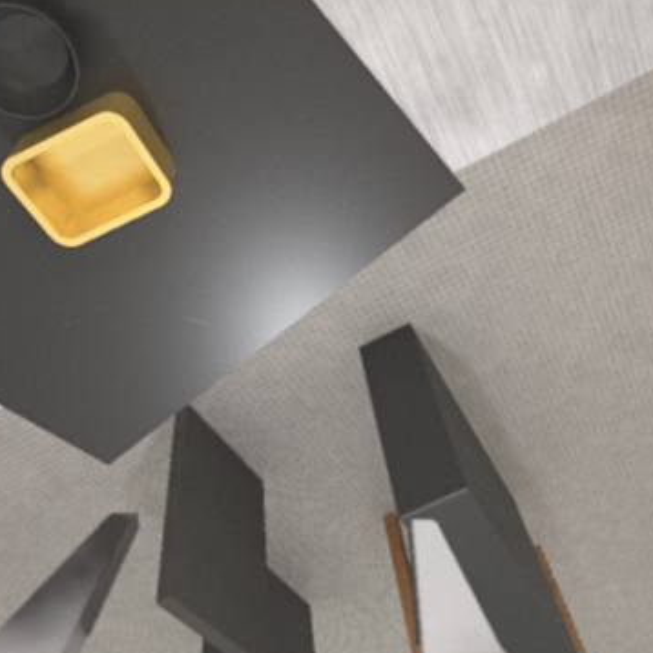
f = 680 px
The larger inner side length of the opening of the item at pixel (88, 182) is 8.0 cm.
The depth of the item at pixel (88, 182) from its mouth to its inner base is 3.5 cm.
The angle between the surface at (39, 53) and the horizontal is 0 deg.
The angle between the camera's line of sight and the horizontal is 52 deg.
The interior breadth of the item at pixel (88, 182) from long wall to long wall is 6.0 cm.
